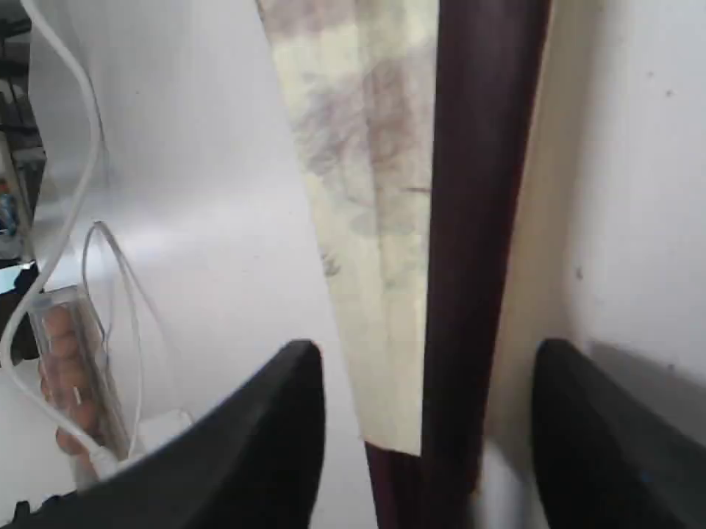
A pointer held at the dark outer rib at (477, 184) should indicate the cream leaf at (367, 184). Which way in the image does it aim horizontally, left or right?
=> left
Which side of the cream leaf at (367, 184), left or right in the camera view, faces away from the dark outer rib at (477, 184)?
=> left
